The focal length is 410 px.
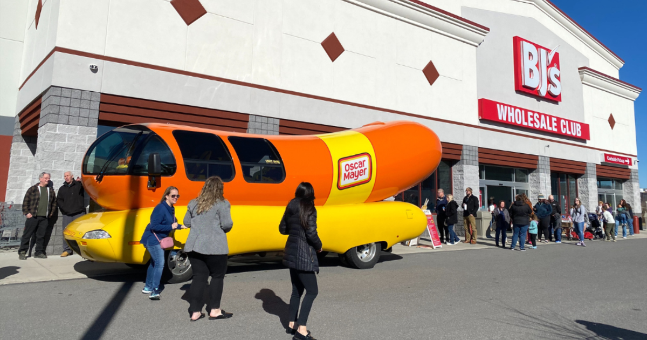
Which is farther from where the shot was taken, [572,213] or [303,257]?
[572,213]

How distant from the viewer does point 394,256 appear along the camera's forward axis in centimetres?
1014

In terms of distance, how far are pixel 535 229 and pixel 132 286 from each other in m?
11.4

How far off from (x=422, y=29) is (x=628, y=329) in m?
14.0

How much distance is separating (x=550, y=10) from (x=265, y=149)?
69.6ft

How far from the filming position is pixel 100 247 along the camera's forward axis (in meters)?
5.80

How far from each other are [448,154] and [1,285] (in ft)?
48.4

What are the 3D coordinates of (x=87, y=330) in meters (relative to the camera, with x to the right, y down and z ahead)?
(-2.39, 1.62, 4.12)

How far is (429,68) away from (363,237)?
1078 cm

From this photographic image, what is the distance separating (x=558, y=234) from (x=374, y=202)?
10.0 meters

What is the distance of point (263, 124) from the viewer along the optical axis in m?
12.4

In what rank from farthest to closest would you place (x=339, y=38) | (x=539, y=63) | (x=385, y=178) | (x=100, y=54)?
(x=539, y=63) > (x=339, y=38) > (x=100, y=54) > (x=385, y=178)

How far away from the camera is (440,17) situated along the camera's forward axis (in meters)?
16.7

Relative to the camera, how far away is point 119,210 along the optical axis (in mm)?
6324

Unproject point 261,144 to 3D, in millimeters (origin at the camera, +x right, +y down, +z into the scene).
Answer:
(-1117, -463, 7387)

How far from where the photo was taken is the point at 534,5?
21047 millimetres

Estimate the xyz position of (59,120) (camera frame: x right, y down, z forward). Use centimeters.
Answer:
(-612, -115, 945)

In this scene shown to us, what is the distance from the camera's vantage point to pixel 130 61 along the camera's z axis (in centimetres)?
1043

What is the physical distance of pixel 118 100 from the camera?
1027 cm

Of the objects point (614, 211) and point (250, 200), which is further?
point (614, 211)

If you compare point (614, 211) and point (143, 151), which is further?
point (614, 211)

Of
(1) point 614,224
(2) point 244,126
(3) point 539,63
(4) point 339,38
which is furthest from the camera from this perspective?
(3) point 539,63

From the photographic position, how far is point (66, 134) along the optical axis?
31.3ft
